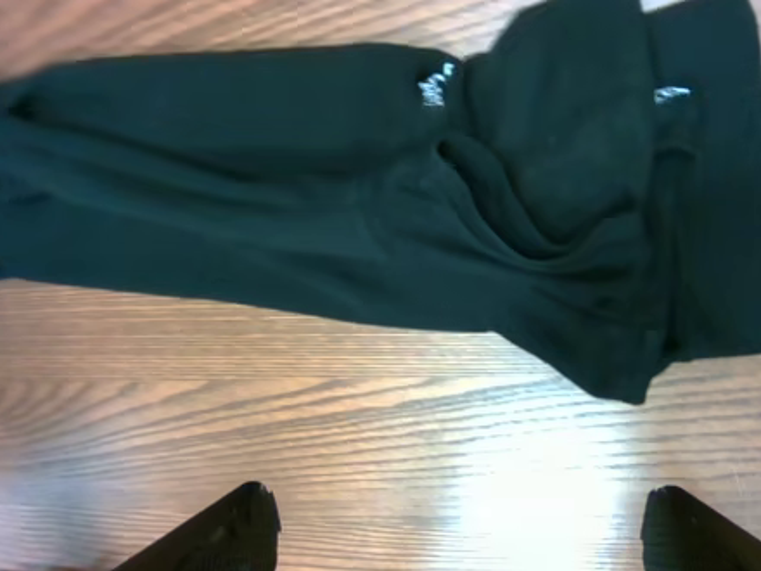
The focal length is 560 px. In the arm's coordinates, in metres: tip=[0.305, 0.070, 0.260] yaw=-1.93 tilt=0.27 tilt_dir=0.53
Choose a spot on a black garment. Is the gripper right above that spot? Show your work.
Black garment: at (523, 192)
Going straight down, the gripper lands at: (548, 269)
Offset right in the image ≈ -0.017 m
Offset up in the image ≈ 0.040 m
Image right, in the arm's axes = (cos(yaw), sin(yaw)) = (cos(-1.93), sin(-1.93)) = (-0.352, -0.936)
Image up, in the arm's axes = (-sin(yaw), cos(yaw)) = (0.936, -0.352)
Move = offset right × image right + offset up × image up = -0.017 × (-0.352, -0.936) + 0.040 × (0.936, -0.352) = (0.043, 0.002) m
Goal = tip + move = (0.305, 0.070) + (0.043, 0.002) = (0.348, 0.072) m
Length of the move = √(0.043² + 0.002²) = 0.043 m
Lined up (within 0.02 m)? 0.043 ≥ 0.02, so no
